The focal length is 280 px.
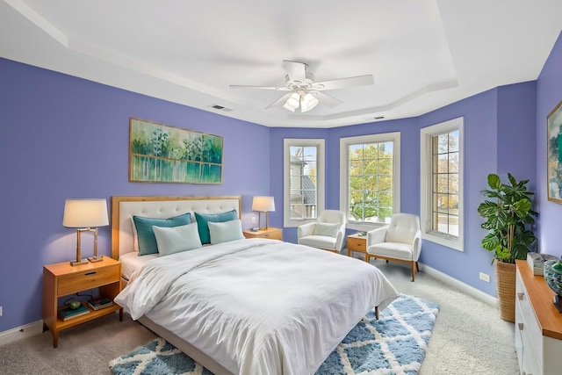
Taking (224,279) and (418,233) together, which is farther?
(418,233)

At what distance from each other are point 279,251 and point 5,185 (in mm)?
2570

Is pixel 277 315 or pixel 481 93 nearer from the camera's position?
pixel 277 315

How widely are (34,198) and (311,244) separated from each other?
352 cm

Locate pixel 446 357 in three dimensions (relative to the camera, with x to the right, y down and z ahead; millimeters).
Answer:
(1314, 1353, 2221)

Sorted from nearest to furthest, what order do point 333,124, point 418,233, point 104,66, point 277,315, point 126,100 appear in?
point 277,315 < point 104,66 < point 126,100 < point 418,233 < point 333,124

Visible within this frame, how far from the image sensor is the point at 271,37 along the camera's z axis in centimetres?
234

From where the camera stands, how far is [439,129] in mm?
4121

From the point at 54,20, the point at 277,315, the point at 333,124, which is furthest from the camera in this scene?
the point at 333,124

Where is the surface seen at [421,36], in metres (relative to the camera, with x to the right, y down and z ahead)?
(1.16, -1.24, 2.30)

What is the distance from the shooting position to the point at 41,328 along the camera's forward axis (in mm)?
2590

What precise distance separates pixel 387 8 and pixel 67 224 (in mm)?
3120

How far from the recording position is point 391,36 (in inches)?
91.0

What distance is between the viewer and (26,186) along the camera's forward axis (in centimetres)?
254

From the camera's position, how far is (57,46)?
229 centimetres

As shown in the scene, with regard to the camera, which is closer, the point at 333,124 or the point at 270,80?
the point at 270,80

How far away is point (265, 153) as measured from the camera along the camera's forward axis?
5195mm

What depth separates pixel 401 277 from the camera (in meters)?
4.11

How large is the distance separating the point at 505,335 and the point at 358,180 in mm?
3205

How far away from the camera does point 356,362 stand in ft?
6.97

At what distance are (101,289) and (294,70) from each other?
2975 mm

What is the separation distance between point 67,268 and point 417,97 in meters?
4.31

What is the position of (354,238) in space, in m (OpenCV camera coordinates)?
(1.22, 0.84, 4.64)
